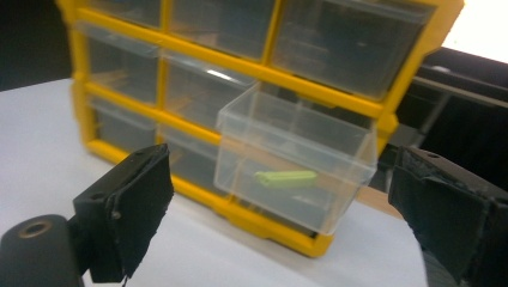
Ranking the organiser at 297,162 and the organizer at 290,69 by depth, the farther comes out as the organizer.
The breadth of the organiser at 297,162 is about 10.9 cm.
